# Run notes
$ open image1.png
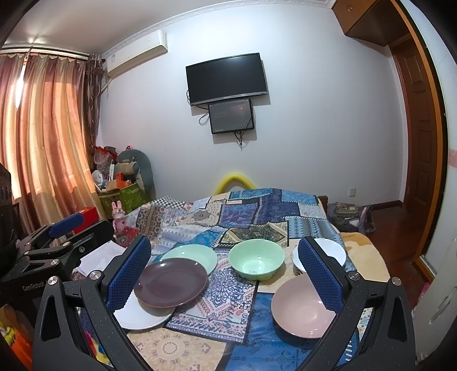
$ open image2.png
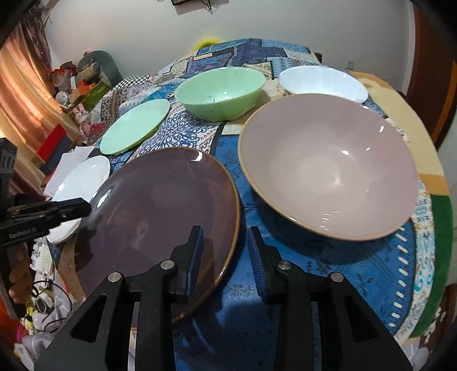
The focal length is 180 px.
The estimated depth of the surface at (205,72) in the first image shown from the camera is 4.5 ft.
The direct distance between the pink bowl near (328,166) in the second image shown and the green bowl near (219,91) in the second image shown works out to 0.8 ft.
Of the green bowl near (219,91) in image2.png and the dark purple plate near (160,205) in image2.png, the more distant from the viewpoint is the green bowl.
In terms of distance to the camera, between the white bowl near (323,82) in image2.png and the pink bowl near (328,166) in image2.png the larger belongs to the white bowl.
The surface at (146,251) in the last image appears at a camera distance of 0.4 ft.
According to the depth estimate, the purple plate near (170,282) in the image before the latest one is 1.3 ft from the camera.
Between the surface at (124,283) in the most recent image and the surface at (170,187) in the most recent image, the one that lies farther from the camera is the surface at (170,187) in the most recent image.
